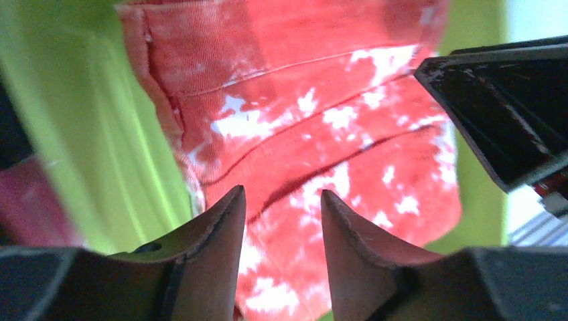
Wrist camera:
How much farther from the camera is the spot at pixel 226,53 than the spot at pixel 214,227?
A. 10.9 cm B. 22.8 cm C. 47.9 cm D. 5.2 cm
D
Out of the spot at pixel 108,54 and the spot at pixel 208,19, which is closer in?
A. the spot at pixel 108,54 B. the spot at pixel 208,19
B
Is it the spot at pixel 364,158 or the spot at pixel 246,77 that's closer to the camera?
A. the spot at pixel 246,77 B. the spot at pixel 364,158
A
